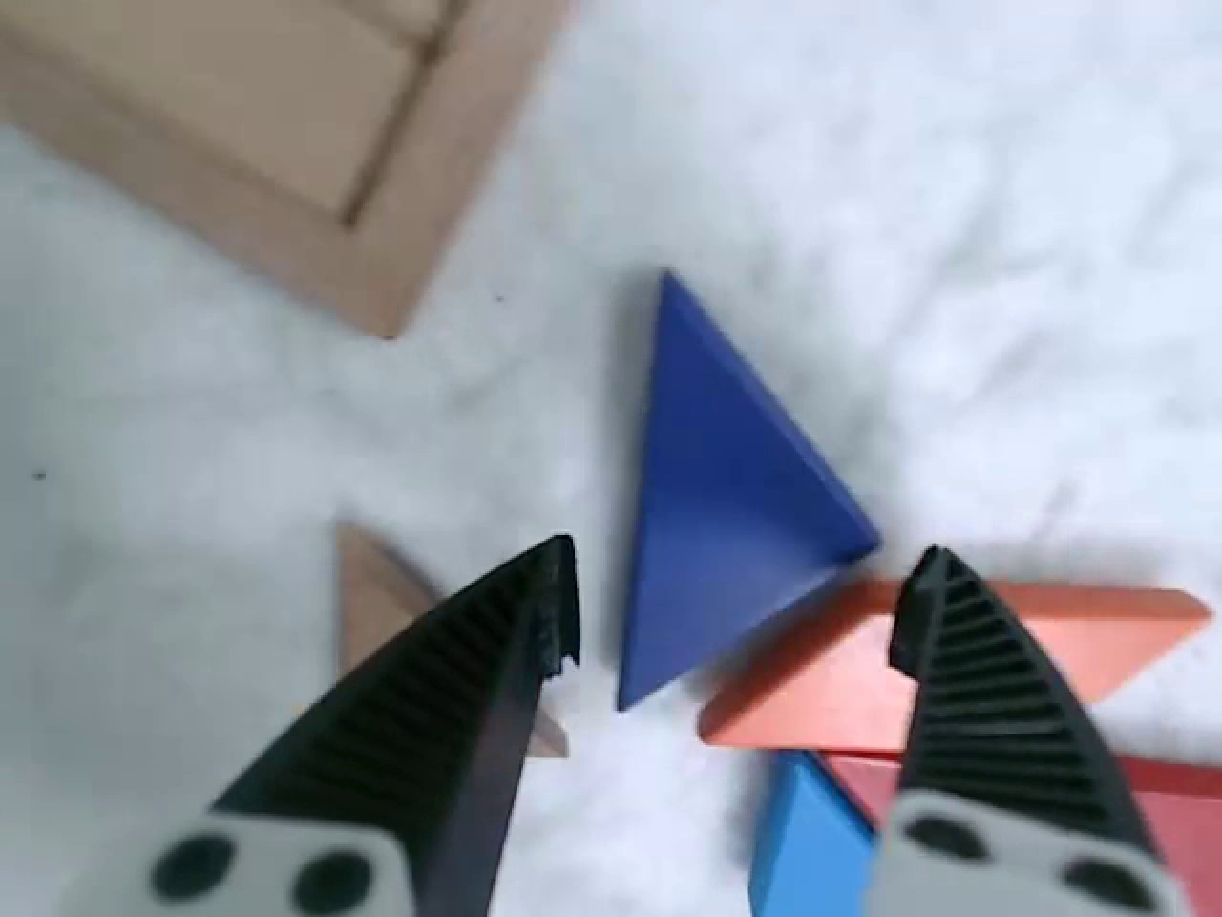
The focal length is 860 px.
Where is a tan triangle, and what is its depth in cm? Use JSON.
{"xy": [384, 593], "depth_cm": 13.1}
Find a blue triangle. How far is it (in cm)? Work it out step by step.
Location: (749, 524)
Edge pixels: (641, 492), (863, 514)
Span in pixels = √((863 − 641)² + (514 − 492)²) = 223 px
Actual span ≈ 3.2 cm
Depth = focal length × actual span / span in pixels = 860 × 3.2 / 223 = 12.3 cm
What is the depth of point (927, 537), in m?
0.13
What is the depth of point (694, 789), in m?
0.14
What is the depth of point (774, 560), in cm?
12.4
